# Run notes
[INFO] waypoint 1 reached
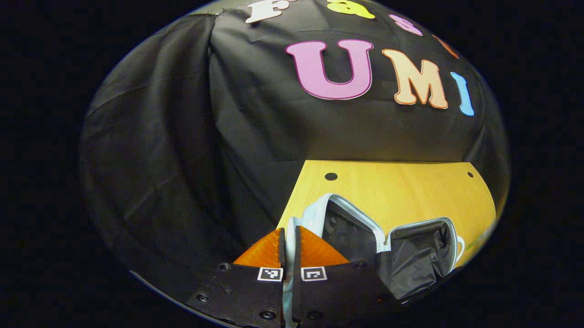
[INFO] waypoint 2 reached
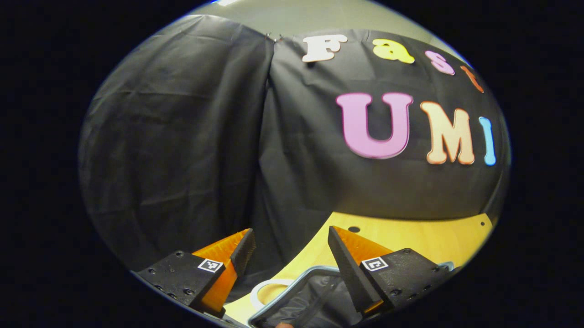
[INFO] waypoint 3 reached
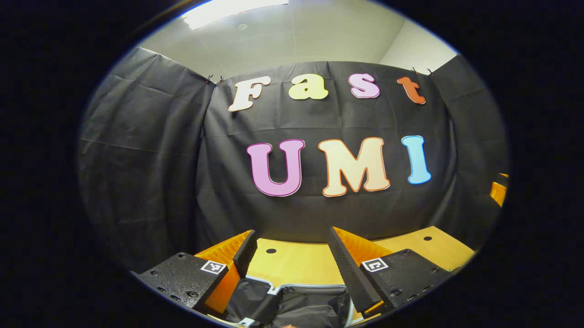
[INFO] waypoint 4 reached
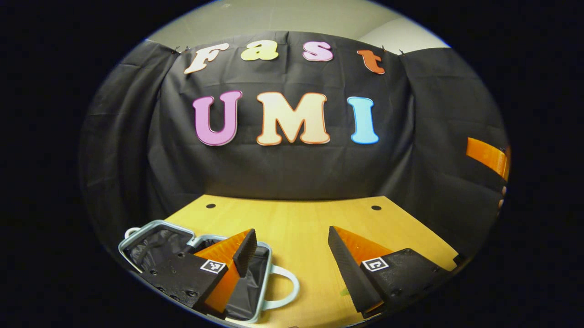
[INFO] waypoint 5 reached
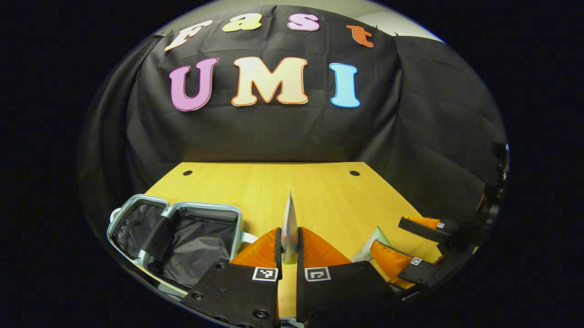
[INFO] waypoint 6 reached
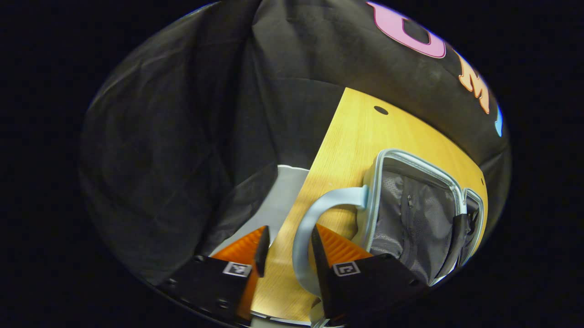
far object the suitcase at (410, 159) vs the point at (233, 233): The point at (233, 233).
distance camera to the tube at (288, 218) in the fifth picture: 11 cm.
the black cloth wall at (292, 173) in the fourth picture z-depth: 70 cm.
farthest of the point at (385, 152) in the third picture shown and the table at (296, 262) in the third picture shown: The point at (385, 152) in the third picture shown.
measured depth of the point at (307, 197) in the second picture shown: 72 cm.
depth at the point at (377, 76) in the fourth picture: 58 cm.
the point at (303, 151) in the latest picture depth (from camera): 79 cm.
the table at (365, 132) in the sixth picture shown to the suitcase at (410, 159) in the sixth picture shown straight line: 16 cm.
